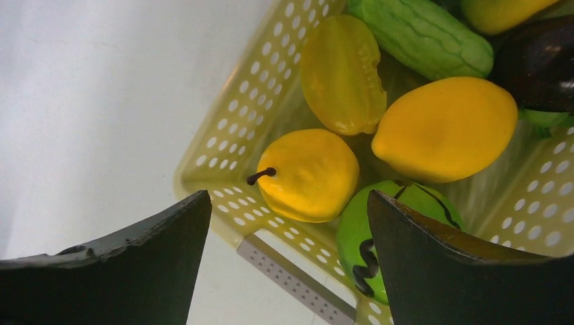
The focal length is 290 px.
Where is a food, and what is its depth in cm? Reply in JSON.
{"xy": [343, 93], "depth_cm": 20.4}
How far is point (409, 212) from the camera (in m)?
0.110
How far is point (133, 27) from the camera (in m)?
0.315
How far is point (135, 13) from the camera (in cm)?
31.6
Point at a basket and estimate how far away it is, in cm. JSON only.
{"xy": [513, 201], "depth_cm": 20.3}
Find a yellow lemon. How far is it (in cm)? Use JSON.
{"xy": [447, 125], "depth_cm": 17.4}
